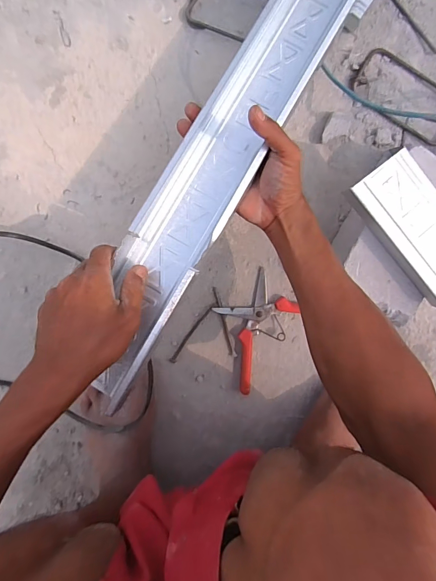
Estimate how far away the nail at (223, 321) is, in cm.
48.9
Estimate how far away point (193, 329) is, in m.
0.48
